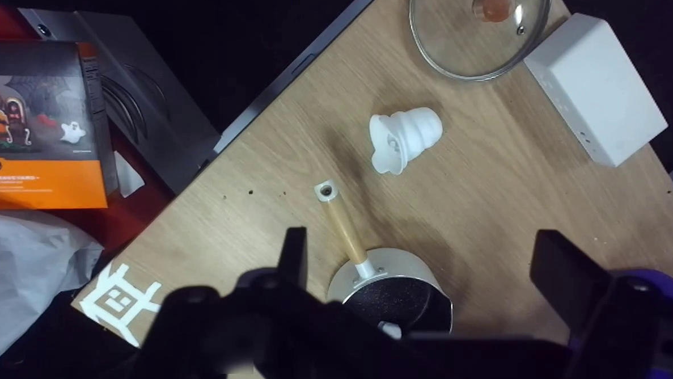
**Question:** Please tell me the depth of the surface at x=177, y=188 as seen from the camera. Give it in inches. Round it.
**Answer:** 32

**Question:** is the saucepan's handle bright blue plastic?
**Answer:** No, the handle is a light tan wood color.

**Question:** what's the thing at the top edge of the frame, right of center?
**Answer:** It's a round clear glass lid with a metal rim.

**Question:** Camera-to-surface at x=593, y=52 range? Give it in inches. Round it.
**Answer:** 19

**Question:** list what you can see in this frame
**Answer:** A saucepan, a glass lid, a white ghost-like figure, a white box, a printed orange and black box, a white plastic bag and dark gripper fingers, around a wooden table.

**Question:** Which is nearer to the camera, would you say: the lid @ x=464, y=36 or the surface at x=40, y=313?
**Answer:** lid @ x=464, y=36

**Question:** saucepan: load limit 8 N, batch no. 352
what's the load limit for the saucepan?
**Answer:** The saucepan's load limit is 8 N.

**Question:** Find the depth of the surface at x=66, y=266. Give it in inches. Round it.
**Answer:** 28

